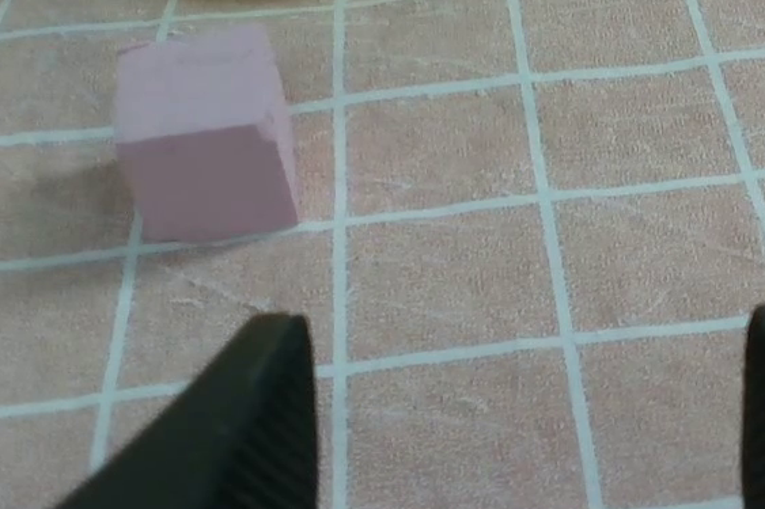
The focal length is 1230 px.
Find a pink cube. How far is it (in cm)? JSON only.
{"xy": [204, 116], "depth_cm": 27.0}
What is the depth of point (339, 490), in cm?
23.9
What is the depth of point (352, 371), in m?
0.259
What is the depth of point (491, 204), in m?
0.290
